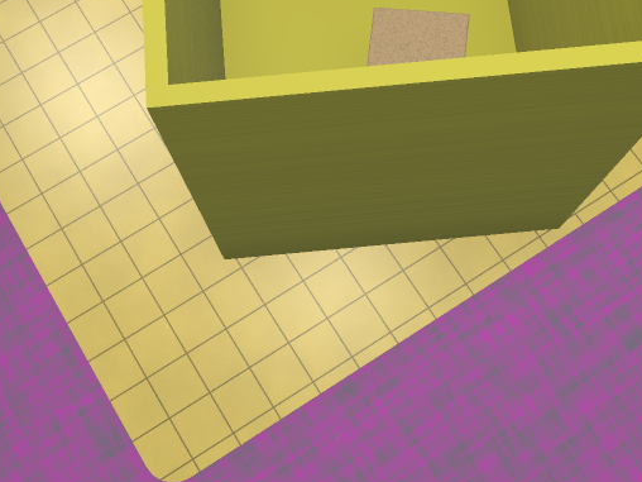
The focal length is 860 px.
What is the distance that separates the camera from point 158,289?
50.8cm

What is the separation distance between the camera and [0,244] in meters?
0.519

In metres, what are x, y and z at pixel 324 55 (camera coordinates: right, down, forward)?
(0.002, -0.118, 0.543)

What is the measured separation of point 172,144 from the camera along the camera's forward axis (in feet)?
1.096

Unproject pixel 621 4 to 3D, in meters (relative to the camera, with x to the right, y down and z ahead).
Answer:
(0.126, -0.099, 0.362)

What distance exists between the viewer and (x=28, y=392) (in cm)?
49.5

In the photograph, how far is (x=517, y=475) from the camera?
0.479 meters

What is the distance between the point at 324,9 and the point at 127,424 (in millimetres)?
283

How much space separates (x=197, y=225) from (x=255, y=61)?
112 millimetres

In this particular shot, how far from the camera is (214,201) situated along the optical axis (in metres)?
0.406

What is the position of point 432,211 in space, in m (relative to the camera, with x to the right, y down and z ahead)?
(0.059, -0.015, 0.456)

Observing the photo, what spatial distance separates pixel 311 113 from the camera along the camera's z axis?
31.7 cm

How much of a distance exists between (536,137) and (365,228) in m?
0.135

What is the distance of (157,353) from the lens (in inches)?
19.60

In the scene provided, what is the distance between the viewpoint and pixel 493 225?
1.620ft
